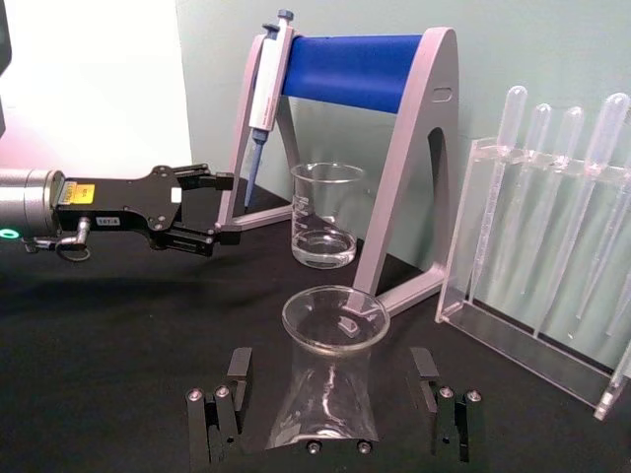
The estimated depth of the point at (196, 447) from the camera is 4.7 inches.
Of the flask near (329, 379) and the point at (206, 24), the one nearer the lens is the flask near (329, 379).
Looking through the camera, the point at (219, 186) is about 15.3 inches away.
The estimated depth of the point at (148, 256) from the camera is 19.6 inches.
The distance separating the flask near (329, 379) and the point at (206, 24) is roughly 33.8 inches.
Between the point at (436, 133) and the point at (351, 366), the more distant from the lens is the point at (436, 133).
